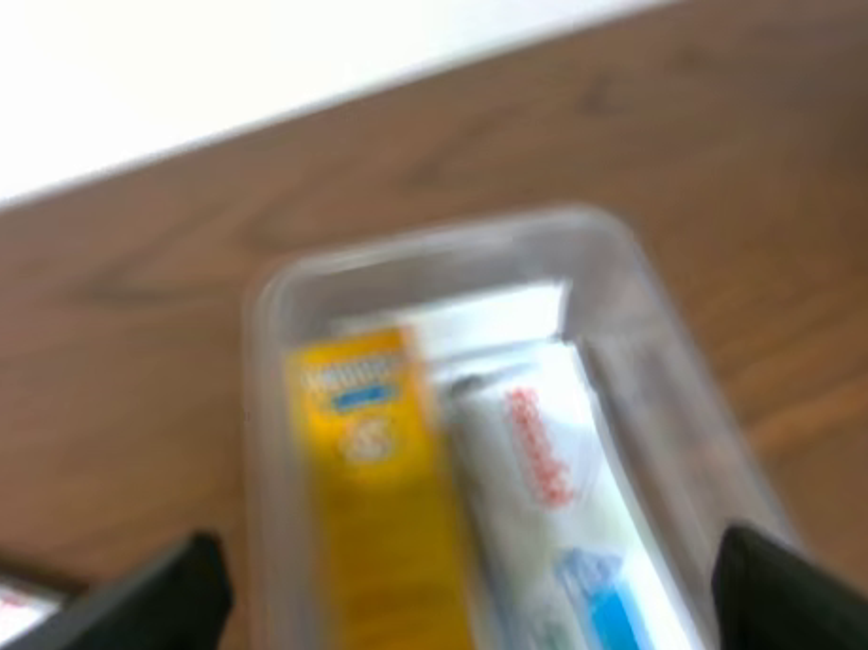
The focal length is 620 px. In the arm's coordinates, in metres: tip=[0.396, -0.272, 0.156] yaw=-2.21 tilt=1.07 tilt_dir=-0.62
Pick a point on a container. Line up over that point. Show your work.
Container: pixel (500, 284)
Where the gripper would land: (459, 643)
Gap right in the image ≈ 0.016 m
Gap up in the image ≈ 0.126 m
Image right, in the arm's axes = (cos(yaw), sin(yaw)) = (cos(-2.21), sin(-2.21)) = (-0.597, -0.803)
Image up, in the arm's axes = (-sin(yaw), cos(yaw)) = (0.803, -0.597)
Move = gap right × image right + gap up × image up = 0.016 × (-0.597, -0.803) + 0.126 × (0.803, -0.597) = (0.092, -0.088) m
New position = tip + move = (0.396, -0.272) + (0.092, -0.088) = (0.488, -0.360) m
Distance to move = √(0.092² + (-0.088)²) = 0.127 m
Already lined up (within 0.02 m)? 0.127 ≥ 0.02, so no
